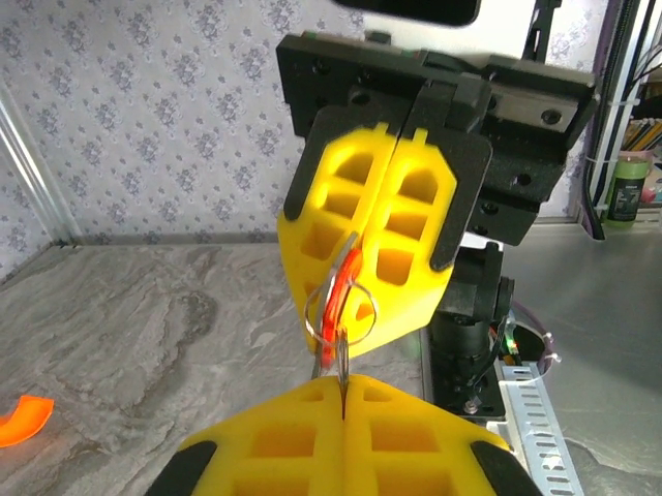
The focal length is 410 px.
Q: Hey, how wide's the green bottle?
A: Probably around 5 centimetres.
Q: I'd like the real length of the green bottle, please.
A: I make the green bottle about 12 centimetres.
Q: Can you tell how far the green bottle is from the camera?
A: Looks like 64 centimetres.
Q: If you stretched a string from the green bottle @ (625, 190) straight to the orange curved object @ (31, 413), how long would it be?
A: Straight line: 86 centimetres.
